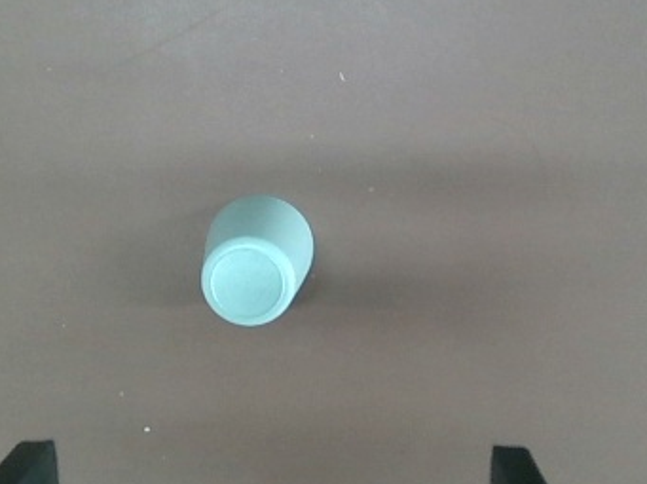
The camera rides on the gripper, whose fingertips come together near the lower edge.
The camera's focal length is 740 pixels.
Relative to where the gripper currently aims, the light blue cup lies 0.028 metres left and 0.001 metres up.
From the viewpoint of this photo, the light blue cup is 0.435 metres away.
